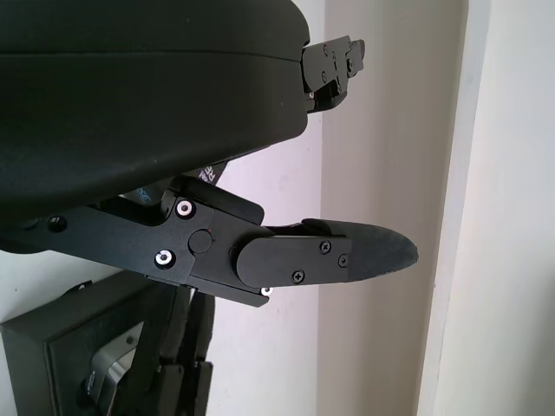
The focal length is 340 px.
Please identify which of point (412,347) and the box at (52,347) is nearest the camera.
Closer: the box at (52,347)
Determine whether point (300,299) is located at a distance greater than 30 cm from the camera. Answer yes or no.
yes
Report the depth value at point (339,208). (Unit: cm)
It's 51.5 cm away.
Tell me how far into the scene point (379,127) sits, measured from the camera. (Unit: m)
The depth is 0.468 m.
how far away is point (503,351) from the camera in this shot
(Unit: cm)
I'd estimate 51.5 cm.
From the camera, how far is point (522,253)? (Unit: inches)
Close to 18.6 in.
